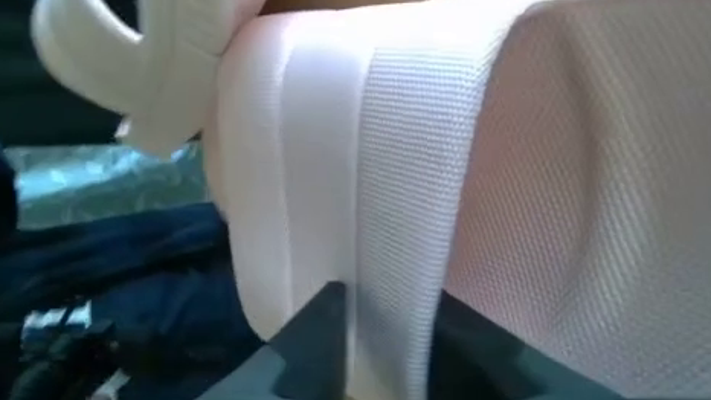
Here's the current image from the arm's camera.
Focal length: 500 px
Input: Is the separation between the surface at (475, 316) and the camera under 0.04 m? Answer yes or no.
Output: No.
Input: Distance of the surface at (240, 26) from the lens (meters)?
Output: About 0.145 m.
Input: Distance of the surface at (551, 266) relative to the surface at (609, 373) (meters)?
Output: About 0.026 m.
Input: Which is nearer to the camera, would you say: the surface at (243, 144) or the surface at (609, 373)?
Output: The surface at (609, 373).
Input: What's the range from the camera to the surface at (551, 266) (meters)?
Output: About 0.118 m.
